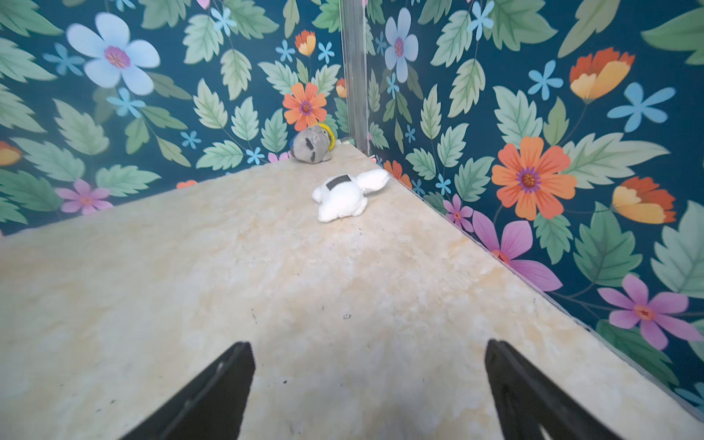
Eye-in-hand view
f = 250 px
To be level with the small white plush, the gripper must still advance 23.9 cm.
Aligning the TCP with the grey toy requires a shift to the left.
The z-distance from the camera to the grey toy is 44.4 cm.
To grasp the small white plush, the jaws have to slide left.
